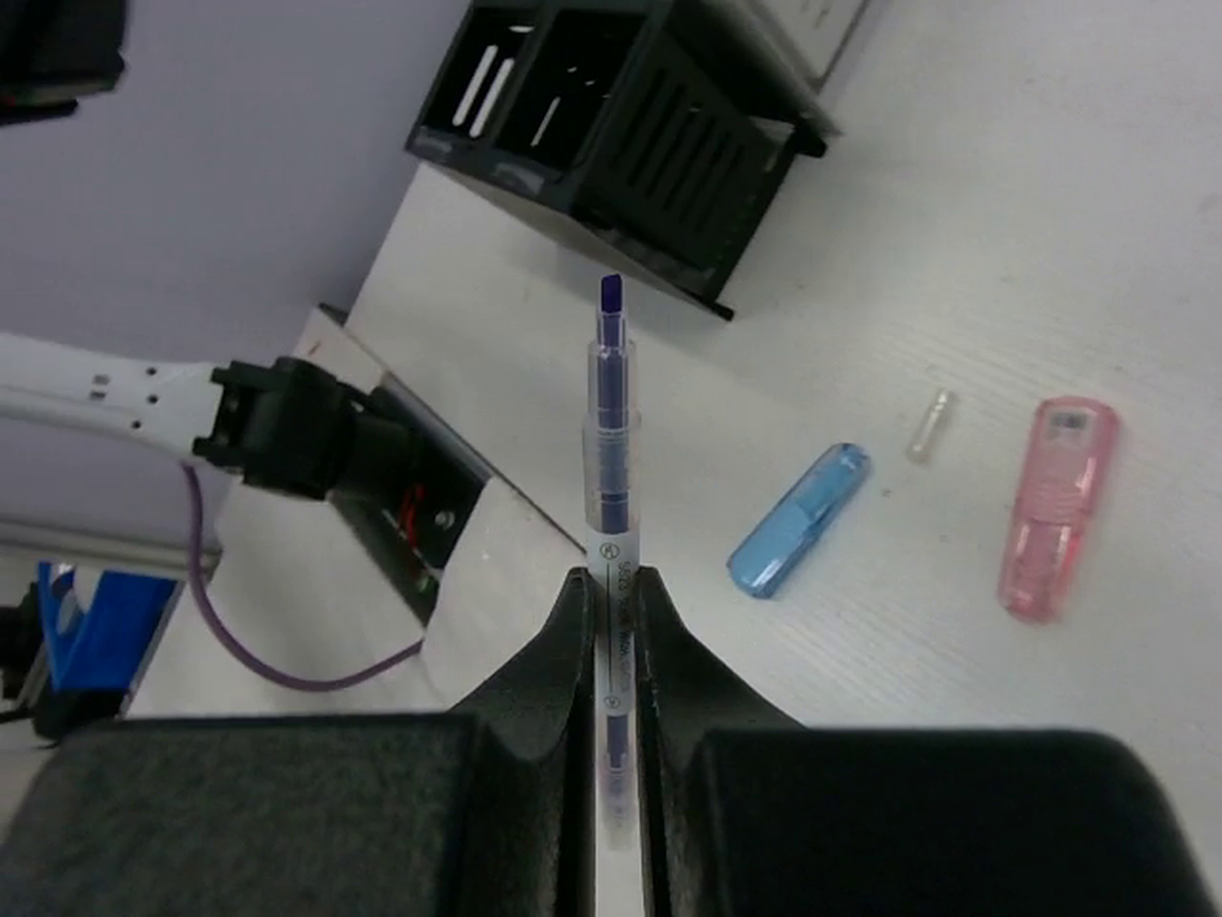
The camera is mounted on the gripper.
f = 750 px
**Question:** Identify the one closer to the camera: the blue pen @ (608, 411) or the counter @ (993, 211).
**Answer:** the blue pen

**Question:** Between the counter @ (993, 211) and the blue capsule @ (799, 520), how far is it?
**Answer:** about 0.163 m

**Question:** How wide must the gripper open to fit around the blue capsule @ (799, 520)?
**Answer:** about 0.024 m

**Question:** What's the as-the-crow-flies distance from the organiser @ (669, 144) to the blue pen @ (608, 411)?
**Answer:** about 0.268 m

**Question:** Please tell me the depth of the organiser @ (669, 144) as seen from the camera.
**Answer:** about 0.351 m

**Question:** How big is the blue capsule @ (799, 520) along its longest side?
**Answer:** about 0.084 m

